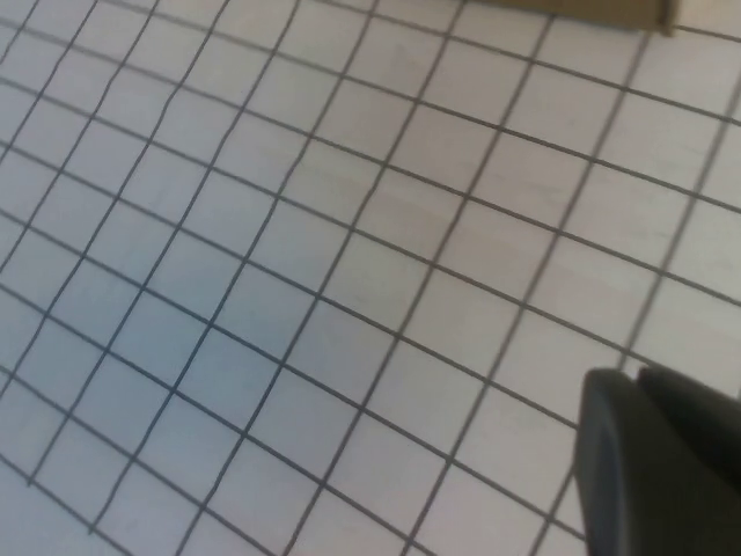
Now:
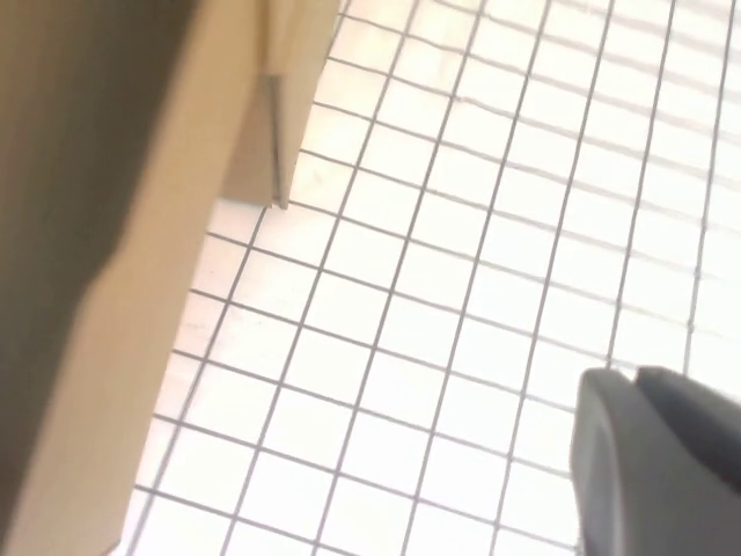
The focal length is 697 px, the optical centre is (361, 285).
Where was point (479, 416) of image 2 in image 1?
out of view
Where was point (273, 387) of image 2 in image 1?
[648, 278]
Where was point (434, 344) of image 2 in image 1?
out of view
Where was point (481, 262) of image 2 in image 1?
out of view
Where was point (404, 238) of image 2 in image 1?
out of view
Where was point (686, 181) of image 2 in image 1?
out of view
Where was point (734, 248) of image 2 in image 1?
out of view
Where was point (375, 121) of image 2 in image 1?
out of view
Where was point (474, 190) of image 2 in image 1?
out of view
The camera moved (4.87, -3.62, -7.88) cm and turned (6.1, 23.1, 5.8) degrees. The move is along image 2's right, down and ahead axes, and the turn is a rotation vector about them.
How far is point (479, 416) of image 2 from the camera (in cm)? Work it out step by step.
In image 1: out of view, so can't triangulate
Depth by eye: about 43.0 cm
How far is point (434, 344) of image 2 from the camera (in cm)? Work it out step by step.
In image 1: out of view, so can't triangulate
Depth by eye: about 44.5 cm
